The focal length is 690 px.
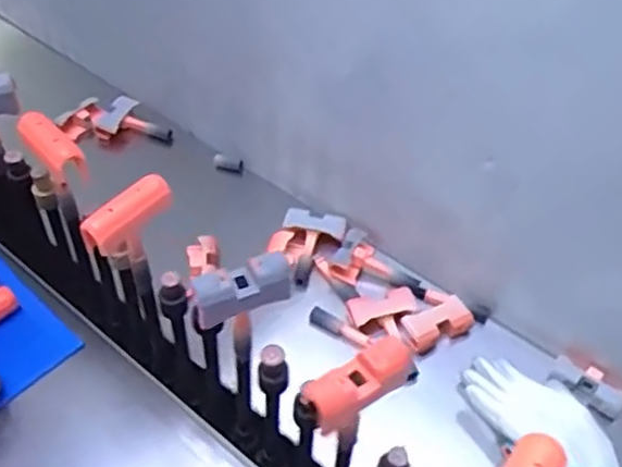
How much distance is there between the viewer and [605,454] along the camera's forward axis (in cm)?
64.5

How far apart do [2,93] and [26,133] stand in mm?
91

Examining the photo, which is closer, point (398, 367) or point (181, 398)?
point (398, 367)

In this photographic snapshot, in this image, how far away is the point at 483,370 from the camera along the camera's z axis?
0.74m

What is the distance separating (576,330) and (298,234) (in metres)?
0.33

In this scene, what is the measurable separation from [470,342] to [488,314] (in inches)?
1.60

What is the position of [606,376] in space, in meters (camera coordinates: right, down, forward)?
(0.305, 0.147, 0.737)

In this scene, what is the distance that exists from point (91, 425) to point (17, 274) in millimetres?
198

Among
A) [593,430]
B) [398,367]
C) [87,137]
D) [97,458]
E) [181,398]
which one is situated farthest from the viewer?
[87,137]

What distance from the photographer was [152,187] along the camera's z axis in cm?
54.7

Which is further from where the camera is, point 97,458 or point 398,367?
point 97,458

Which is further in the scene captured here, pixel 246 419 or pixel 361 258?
pixel 361 258

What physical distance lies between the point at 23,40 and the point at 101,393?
670 mm

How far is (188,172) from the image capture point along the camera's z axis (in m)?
1.06

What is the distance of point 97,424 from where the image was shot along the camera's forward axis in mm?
810

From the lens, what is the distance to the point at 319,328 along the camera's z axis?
0.79 meters

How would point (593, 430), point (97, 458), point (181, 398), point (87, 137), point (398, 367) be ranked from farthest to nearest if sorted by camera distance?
1. point (87, 137)
2. point (97, 458)
3. point (181, 398)
4. point (593, 430)
5. point (398, 367)

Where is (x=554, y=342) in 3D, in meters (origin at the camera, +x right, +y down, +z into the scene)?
(0.270, 0.121, 0.788)

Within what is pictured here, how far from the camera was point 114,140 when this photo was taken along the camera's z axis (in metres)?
0.99

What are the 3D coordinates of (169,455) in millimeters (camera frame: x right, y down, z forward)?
(-173, 270, 836)

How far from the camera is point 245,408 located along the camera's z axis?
66.3 centimetres

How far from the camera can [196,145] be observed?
1032 mm

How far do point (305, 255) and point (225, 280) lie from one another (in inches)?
14.16
